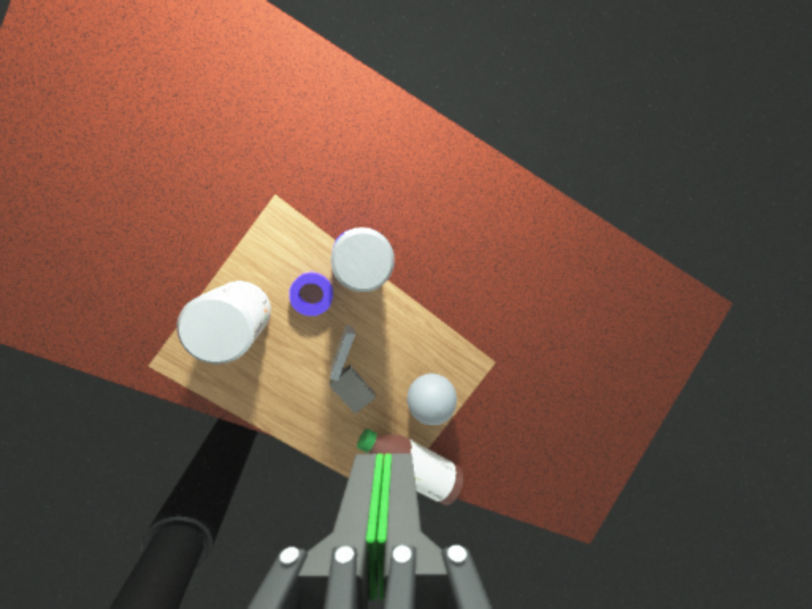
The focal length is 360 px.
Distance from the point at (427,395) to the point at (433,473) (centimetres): 12
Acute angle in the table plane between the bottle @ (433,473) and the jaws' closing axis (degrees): 36
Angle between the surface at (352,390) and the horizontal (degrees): 0
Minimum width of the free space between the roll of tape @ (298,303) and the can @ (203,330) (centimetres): 3
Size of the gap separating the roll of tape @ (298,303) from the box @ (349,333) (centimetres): 4
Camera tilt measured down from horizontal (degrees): 75
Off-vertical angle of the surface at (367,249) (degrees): 90
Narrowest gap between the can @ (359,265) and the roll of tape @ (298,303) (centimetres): 2
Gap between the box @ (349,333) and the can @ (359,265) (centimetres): 7
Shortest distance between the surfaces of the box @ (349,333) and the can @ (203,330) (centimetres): 10
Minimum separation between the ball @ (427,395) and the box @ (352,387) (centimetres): 4
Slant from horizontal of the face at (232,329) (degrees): 0
